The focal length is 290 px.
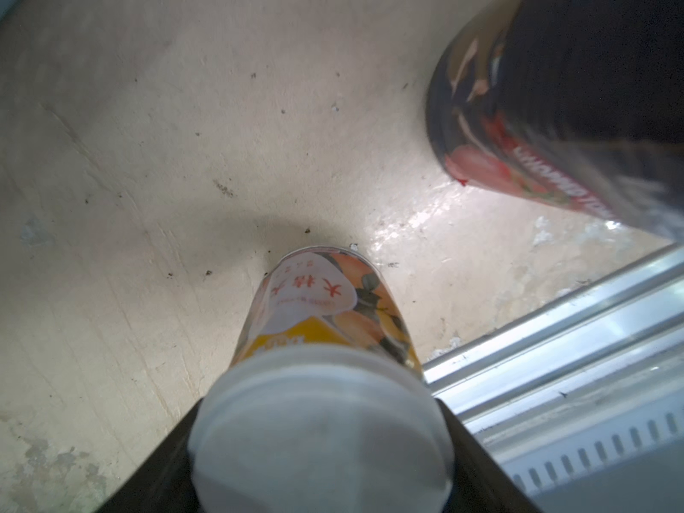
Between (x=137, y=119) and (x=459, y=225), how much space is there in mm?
161

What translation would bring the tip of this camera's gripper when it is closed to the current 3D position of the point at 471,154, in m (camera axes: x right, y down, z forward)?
(0.051, -0.082, 0.007)

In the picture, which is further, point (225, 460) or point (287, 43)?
point (287, 43)

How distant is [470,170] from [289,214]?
0.082 meters

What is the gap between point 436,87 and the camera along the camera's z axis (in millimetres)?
117

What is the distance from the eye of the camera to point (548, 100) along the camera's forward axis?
62 millimetres

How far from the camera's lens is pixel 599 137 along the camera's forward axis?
0.179 feet

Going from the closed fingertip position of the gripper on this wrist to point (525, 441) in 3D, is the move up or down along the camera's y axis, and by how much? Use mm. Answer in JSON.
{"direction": "down", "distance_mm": 64}

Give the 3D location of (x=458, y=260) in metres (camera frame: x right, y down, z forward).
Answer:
(0.061, 0.002, 0.156)

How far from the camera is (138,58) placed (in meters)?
0.116

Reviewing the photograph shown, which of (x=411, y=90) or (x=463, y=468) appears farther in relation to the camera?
(x=411, y=90)

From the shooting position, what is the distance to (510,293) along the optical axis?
0.542ft

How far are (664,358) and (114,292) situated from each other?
0.317 metres

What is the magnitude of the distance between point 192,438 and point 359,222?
107 mm

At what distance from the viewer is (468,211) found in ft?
0.485

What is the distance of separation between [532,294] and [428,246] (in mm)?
67

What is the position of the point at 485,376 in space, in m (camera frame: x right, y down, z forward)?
(0.086, 0.068, 0.182)

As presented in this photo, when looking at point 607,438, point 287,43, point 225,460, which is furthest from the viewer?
point 607,438

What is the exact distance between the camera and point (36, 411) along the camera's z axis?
17.2cm

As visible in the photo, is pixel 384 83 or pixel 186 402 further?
pixel 186 402

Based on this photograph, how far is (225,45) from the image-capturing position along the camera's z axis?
0.384 ft

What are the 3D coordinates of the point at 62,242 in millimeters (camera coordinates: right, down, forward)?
(-145, -7, 139)

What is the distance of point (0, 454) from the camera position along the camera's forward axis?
0.596ft

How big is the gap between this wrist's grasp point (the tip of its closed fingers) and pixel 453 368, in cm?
11.0

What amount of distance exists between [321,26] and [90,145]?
0.117 m

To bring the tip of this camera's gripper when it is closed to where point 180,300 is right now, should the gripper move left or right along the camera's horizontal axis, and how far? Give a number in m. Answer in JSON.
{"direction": "left", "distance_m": 0.083}

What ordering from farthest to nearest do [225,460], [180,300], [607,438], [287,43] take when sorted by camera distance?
[607,438]
[180,300]
[287,43]
[225,460]
